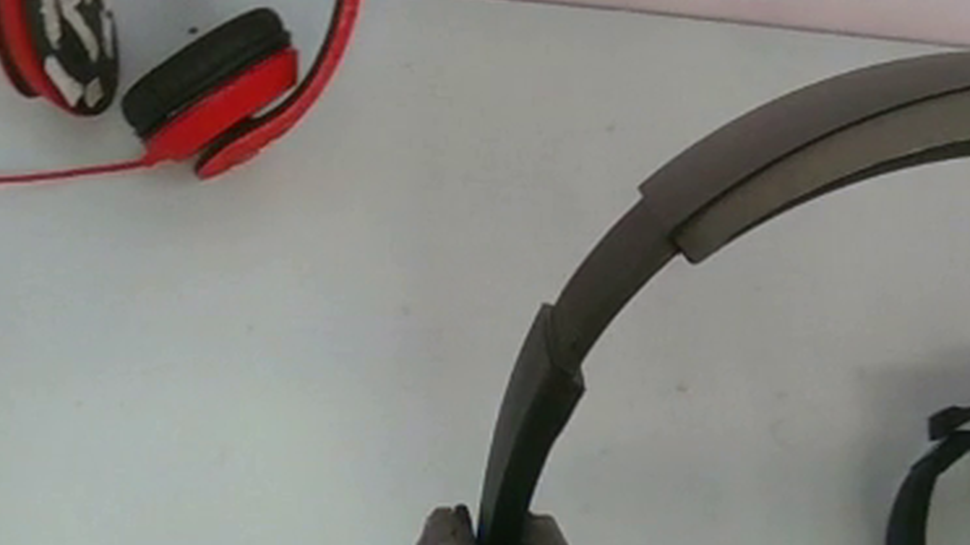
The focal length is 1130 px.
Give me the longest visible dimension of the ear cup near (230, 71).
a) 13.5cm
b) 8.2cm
b) 8.2cm
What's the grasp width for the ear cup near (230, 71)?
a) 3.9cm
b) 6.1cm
a) 3.9cm
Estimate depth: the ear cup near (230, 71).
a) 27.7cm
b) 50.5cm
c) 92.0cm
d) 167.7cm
b) 50.5cm
